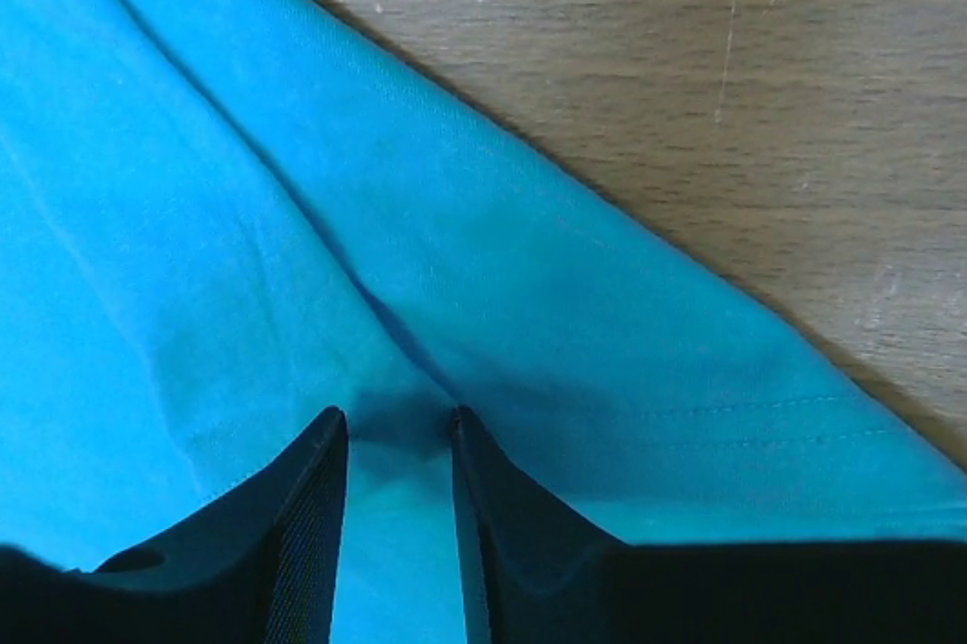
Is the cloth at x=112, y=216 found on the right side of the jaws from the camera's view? Nope
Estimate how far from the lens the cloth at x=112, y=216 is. 15.5 centimetres
